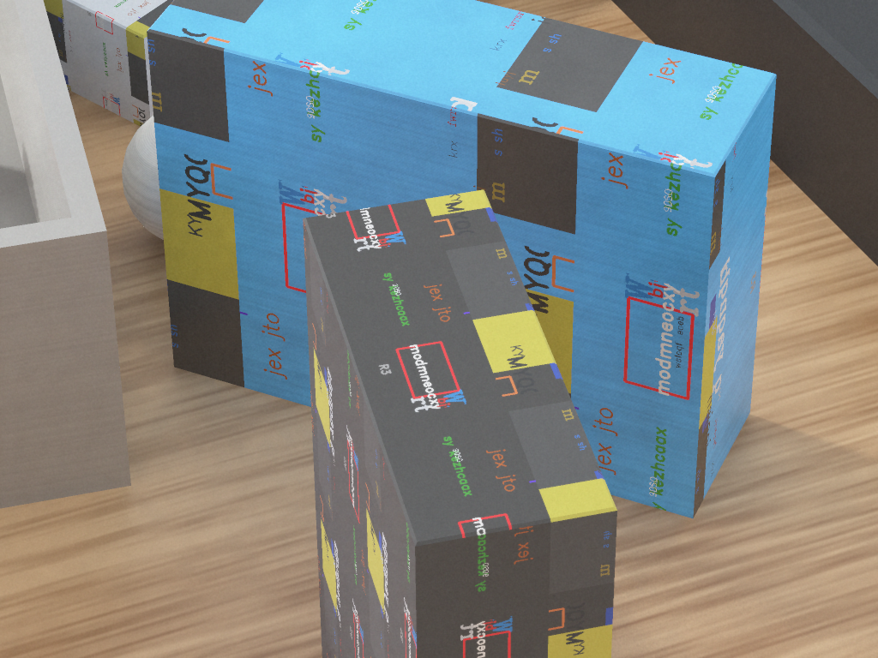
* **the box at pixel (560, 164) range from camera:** 1069 mm.
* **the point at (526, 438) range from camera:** 884 mm.
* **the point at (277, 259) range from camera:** 1153 mm.
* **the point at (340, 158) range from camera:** 1109 mm.
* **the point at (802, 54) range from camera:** 1255 mm.
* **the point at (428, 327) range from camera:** 920 mm.
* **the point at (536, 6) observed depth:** 1391 mm.
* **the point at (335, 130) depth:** 1102 mm.
